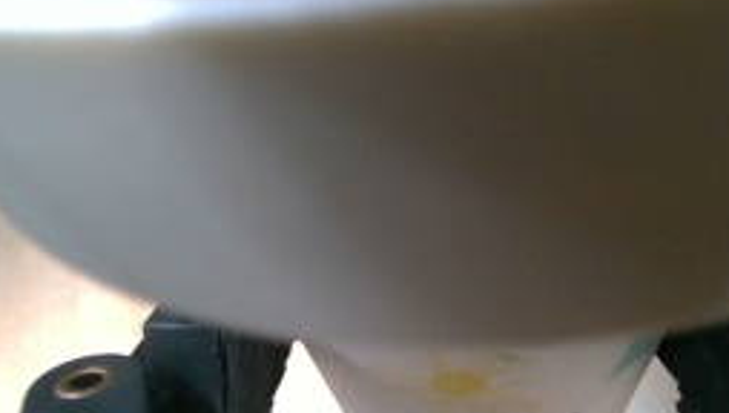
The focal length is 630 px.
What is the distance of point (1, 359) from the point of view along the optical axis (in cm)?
26.4

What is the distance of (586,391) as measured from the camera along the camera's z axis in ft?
0.243

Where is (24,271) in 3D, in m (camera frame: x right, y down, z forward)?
(-0.156, 0.030, 0.301)

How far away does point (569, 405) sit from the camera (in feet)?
0.246

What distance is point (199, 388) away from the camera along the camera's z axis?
0.071m

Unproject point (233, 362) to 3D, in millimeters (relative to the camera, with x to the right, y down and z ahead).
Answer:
(-15, 18, 72)

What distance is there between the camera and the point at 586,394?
7.5 centimetres

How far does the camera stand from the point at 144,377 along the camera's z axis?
2.70 inches

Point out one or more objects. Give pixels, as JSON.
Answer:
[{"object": "wide white collar", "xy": [411, 121]}]

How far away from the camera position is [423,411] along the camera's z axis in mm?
78

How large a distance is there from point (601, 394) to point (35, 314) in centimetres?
26.7

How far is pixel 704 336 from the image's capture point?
0.080 metres
